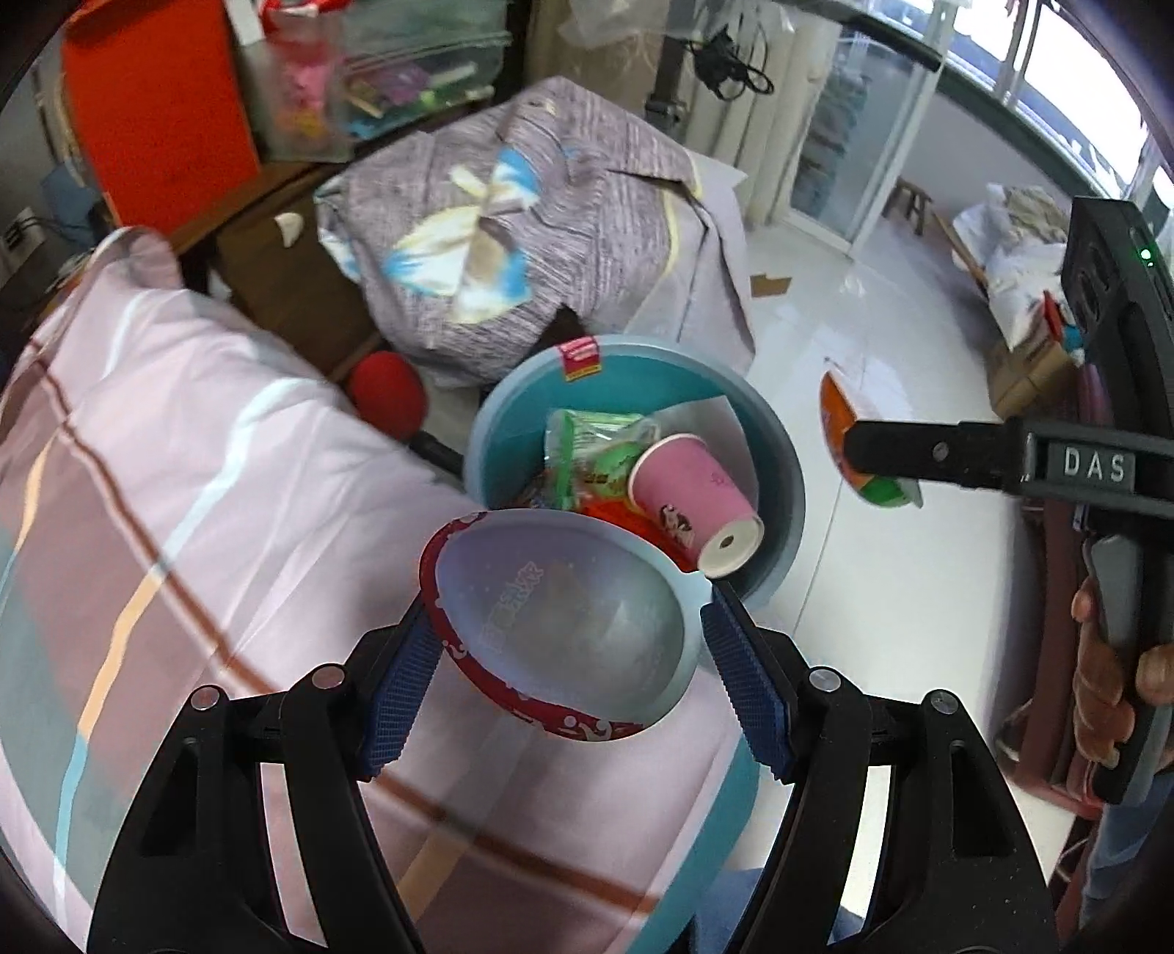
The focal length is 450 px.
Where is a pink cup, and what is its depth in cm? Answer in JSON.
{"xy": [679, 485], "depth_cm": 29.7}
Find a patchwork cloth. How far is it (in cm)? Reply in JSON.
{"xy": [548, 200], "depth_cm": 33.0}
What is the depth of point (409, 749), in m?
0.145
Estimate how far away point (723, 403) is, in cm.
31.5
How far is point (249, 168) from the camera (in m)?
0.361
